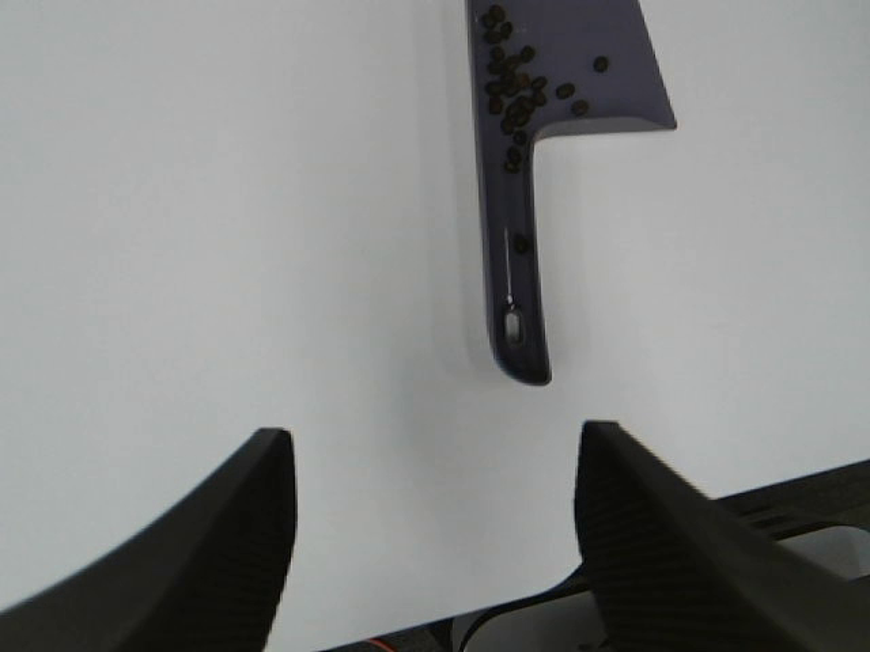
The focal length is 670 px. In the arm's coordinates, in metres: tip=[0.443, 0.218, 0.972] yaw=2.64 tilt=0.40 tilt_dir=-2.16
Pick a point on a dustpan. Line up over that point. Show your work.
Dustpan: at (585, 69)
Spot straight below the gripper: (406, 371)
Gap right in the picture: about 0.100 m
Gap up in the picture: about 0.173 m
Picture right, in the arm's axes = (cos(yaw), sin(yaw)) = (cos(2.64), sin(2.64)) = (-0.877, 0.481)
Picture up, in the arm's axes = (-sin(yaw), cos(yaw)) = (-0.481, -0.877)
Move = gap right * picture right + gap up * picture up = 0.100 * (-0.877, 0.481) + 0.173 * (-0.481, -0.877) = (-0.171, -0.104) m
Goal = tip + move = (0.443, 0.218) + (-0.171, -0.104) = (0.272, 0.114) m
Distance to move = sqrt((-0.171)^2 + (-0.104)^2) = 0.200 m
Lined up before moving (within 0.02 m)? 0.200 >= 0.02, so no
